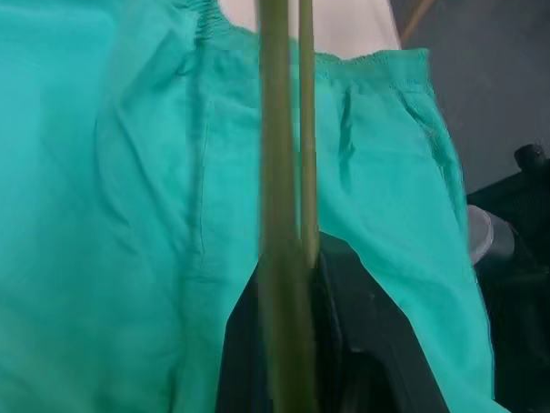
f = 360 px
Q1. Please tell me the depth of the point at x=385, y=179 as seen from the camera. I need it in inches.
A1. 8.9 in

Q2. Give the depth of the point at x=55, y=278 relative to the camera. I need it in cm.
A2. 14.7 cm

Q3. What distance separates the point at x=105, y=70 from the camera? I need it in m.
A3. 0.191 m

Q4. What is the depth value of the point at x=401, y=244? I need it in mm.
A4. 202 mm

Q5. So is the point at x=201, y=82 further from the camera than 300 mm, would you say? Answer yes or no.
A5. No

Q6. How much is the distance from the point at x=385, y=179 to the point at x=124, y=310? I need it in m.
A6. 0.165 m

